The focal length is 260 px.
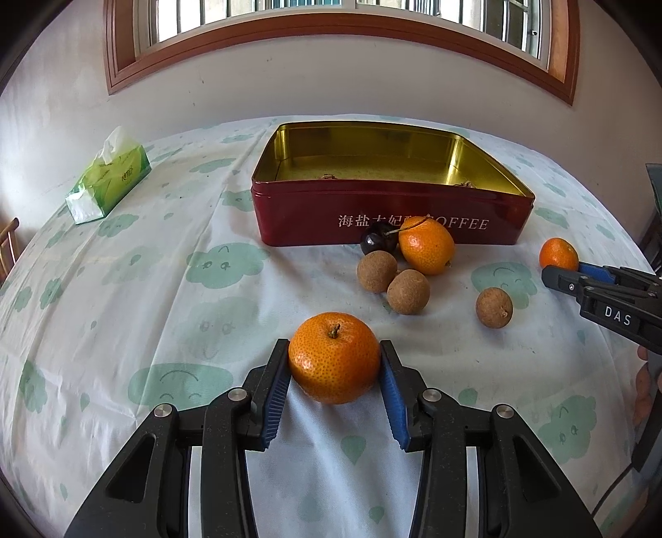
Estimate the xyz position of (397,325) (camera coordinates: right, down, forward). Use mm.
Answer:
(37, 25, 140)

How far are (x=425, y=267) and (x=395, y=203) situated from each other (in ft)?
0.154

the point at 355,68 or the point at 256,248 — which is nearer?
the point at 256,248

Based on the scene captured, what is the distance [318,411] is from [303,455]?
0.076 ft

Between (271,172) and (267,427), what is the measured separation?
224 mm

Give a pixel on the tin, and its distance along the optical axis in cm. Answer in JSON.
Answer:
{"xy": [289, 215], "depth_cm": 16.6}

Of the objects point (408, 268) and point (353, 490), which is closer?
point (353, 490)

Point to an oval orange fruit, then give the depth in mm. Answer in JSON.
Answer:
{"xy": [426, 246], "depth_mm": 148}

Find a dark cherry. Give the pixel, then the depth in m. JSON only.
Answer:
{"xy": [374, 242], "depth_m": 0.158}

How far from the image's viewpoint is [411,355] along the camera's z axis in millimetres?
127

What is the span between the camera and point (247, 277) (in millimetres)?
163

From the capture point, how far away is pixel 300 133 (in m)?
0.273

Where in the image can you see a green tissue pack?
(110,177)

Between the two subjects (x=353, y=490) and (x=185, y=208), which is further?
(x=185, y=208)

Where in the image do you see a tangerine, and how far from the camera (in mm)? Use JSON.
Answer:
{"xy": [334, 364], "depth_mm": 93}

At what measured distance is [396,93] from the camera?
1.721 feet

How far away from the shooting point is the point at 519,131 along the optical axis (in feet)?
1.789

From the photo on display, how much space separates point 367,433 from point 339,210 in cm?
13.4

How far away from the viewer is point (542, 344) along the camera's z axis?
126 millimetres

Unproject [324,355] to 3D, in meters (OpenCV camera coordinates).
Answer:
(-0.003, 0.029, 0.095)

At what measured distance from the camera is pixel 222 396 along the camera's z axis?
0.073m

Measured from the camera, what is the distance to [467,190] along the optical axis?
0.506ft
